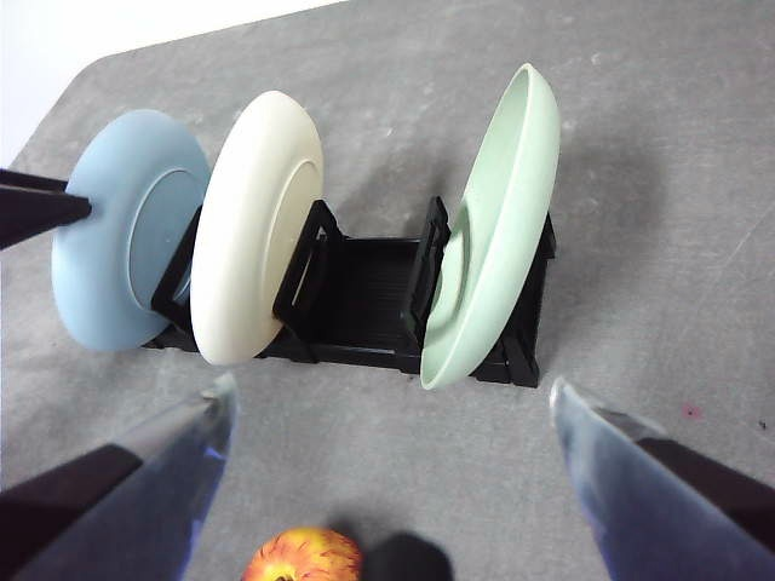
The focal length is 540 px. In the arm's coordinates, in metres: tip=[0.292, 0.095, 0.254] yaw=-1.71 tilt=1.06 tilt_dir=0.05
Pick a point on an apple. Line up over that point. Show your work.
Apple: at (303, 554)
Where the gripper would land: (527, 578)
Gap right in the image ≈ -0.114 m
Gap up in the image ≈ 0.007 m
Image right, in the arm's axes = (cos(yaw), sin(yaw)) = (cos(-1.71), sin(-1.71)) = (-0.139, -0.990)
Image up, in the arm's axes = (-sin(yaw), cos(yaw)) = (0.990, -0.139)
Move = gap right * image right + gap up * image up = -0.114 * (-0.139, -0.990) + 0.007 * (0.990, -0.139) = (0.023, 0.112) m
New position = tip + move = (0.292, 0.095) + (0.023, 0.112) = (0.315, 0.207) m
Distance to move = sqrt(0.023^2 + 0.112^2) = 0.114 m
Already lined up (within 0.02 m)? 0.114 >= 0.02, so no
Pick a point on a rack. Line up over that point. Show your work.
Rack: at (363, 297)
Where the gripper would land: (527, 578)
Gap right in the image ≈ -0.106 m
Gap up in the image ≈ 0.216 m
Image right, in the arm's axes = (cos(yaw), sin(yaw)) = (cos(-1.71), sin(-1.71)) = (-0.139, -0.990)
Image up, in the arm's axes = (-sin(yaw), cos(yaw)) = (0.990, -0.139)
Move = gap right * image right + gap up * image up = -0.106 * (-0.139, -0.990) + 0.216 * (0.990, -0.139) = (0.229, 0.075) m
New position = tip + move = (0.292, 0.095) + (0.229, 0.075) = (0.521, 0.170) m
Distance to move = sqrt(0.229^2 + 0.075^2) = 0.241 m
Already lined up (within 0.02 m)? 0.241 >= 0.02, so no
